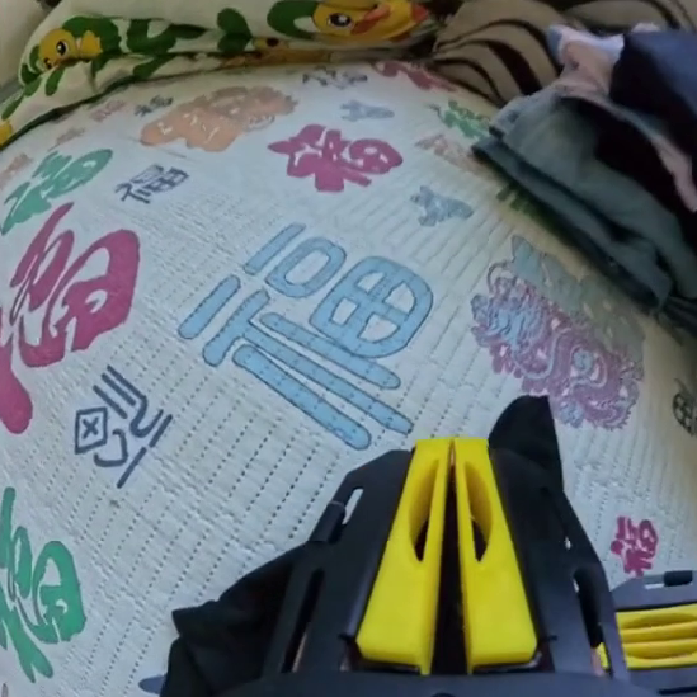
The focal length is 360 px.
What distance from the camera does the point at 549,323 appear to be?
31.4cm

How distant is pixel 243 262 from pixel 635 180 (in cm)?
45.4

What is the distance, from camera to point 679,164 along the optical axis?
271mm

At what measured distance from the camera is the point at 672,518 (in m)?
0.21

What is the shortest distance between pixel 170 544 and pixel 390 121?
567 millimetres

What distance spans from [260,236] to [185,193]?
12.4cm

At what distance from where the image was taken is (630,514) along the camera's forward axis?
21.5cm

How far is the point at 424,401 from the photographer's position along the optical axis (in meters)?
0.26

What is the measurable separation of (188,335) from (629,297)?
47.5 centimetres

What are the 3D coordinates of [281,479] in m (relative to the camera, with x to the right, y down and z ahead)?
(-0.047, 0.083, 0.228)

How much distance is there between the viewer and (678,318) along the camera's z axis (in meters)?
0.34

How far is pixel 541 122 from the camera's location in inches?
14.68

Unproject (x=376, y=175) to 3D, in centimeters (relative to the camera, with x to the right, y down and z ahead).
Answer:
(2.2, -20.3, 40.7)

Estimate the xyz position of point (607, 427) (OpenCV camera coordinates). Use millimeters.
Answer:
(232, 63, 259)

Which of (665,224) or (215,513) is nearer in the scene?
(215,513)

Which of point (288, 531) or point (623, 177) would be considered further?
point (623, 177)

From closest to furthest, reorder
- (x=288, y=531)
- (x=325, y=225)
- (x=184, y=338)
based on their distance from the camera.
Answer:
(x=288, y=531) → (x=184, y=338) → (x=325, y=225)

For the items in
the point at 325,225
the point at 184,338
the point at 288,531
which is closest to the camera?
the point at 288,531

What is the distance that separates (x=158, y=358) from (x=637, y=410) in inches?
17.12

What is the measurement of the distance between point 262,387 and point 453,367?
14.8cm

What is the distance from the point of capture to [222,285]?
12.07 inches

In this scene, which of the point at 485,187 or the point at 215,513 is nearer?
the point at 215,513

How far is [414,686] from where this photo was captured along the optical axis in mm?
39
